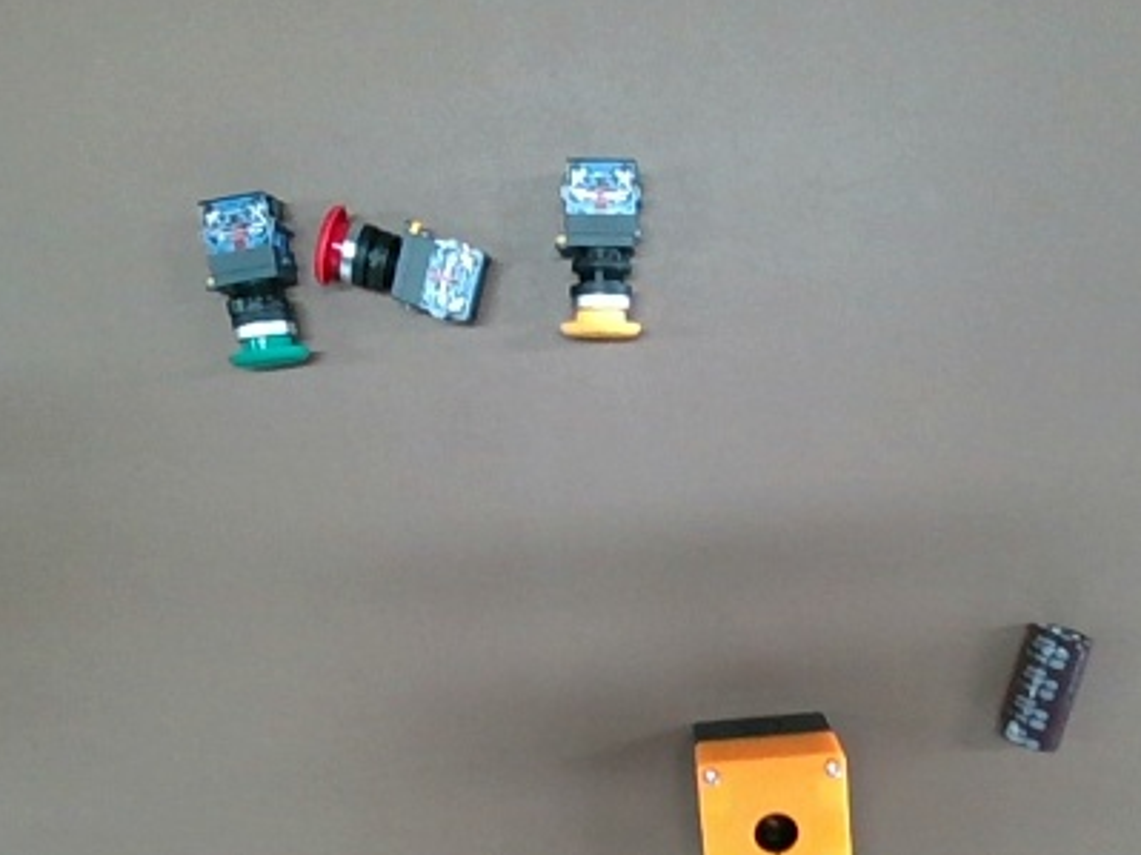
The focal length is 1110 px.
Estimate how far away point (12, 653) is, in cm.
59.3
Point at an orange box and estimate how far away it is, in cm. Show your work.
Pixel: (767, 770)
Endpoints: (701, 818), (847, 805)
Span in the image = √((847 − 701)² + (818 − 805)²) = 147 px
Real span ≈ 7.1 cm
Distance from the camera = focal length × real span ÷ span in the image = 1110 × 7.1 ÷ 147 = 53.6 cm
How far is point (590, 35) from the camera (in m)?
0.522
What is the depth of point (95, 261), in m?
0.550
